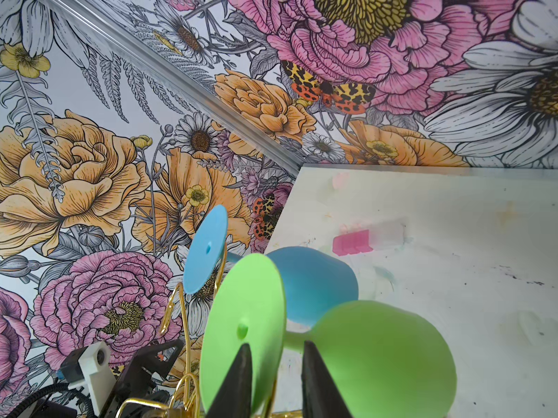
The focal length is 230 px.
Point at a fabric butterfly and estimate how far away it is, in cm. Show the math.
Position in the image: (351, 94)
Edges: (292, 80), (368, 102)
Size in the image = sqrt((368 - 292)**2 + (102 - 80)**2) = 79 px
Real size ~ 13.8 cm
Distance = focal length * real size / size in the image = 230 * 13.8 / 79 = 40.2 cm
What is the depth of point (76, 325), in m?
0.596
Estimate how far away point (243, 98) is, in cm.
56.4
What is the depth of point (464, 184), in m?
0.371
